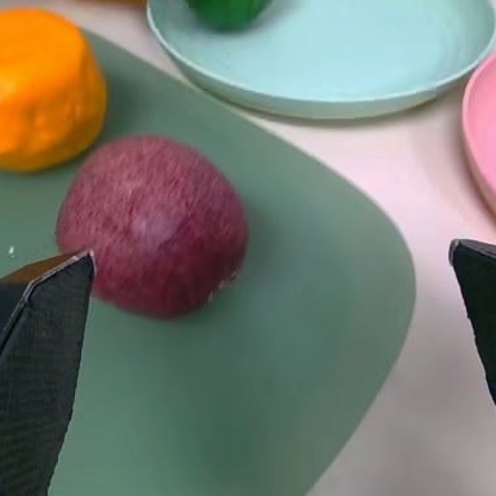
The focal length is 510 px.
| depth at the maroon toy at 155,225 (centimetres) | 14.9 |
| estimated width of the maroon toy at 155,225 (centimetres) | 6.0 |
